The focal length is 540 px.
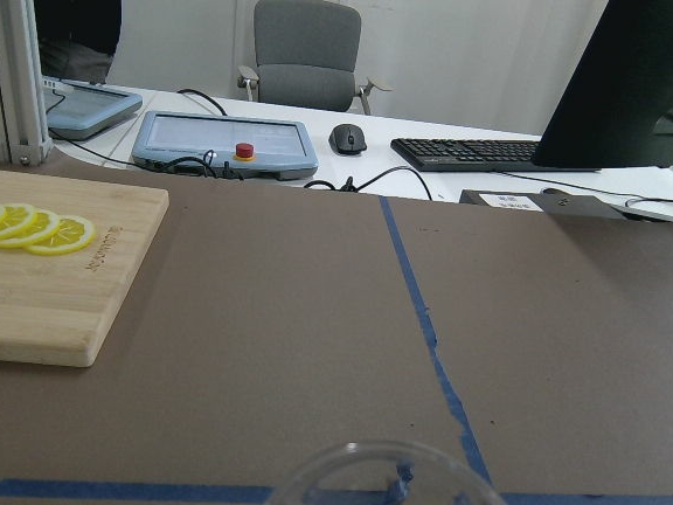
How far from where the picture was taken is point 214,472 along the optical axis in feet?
0.950

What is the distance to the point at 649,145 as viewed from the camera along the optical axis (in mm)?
768

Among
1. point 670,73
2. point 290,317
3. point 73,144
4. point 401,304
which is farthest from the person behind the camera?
point 73,144

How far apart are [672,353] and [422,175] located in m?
0.610

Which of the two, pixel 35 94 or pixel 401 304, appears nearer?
pixel 401 304

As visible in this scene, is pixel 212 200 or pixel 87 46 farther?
pixel 87 46

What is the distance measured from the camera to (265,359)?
14.63 inches

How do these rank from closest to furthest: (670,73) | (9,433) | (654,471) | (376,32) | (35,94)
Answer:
(9,433) < (654,471) < (35,94) < (670,73) < (376,32)

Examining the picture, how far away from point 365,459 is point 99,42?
1623 millimetres

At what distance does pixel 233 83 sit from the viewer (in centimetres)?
241.9

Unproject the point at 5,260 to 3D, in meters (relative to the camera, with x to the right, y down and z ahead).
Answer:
(-0.244, 0.006, 0.391)

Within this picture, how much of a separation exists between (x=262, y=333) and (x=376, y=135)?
85.5 cm

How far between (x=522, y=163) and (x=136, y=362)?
94.6cm

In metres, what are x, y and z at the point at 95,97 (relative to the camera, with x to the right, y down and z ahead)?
(-0.453, -0.291, 1.006)

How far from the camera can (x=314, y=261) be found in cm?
49.4

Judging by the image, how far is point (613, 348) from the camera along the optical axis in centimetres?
44.8

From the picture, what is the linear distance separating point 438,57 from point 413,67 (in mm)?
121

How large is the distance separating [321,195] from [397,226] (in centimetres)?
9.6

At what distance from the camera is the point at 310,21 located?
84.20 inches

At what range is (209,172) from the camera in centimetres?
83.8

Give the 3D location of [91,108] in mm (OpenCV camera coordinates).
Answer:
(-438, -259, 960)

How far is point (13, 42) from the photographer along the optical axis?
49.2 centimetres
